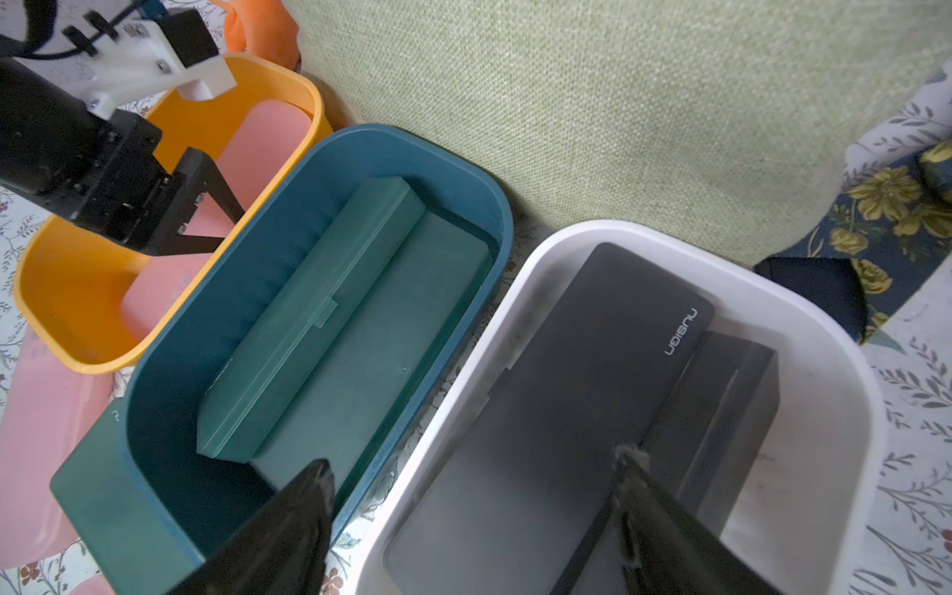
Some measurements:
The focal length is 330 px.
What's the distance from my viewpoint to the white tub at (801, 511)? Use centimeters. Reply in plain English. As far as I can tell, the white tub at (801, 511) is 15.2 cm from the camera.
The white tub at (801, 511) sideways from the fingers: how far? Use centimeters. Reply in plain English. I need to move sideways to line up with the white tub at (801, 511), and the move is 15.1 cm right.
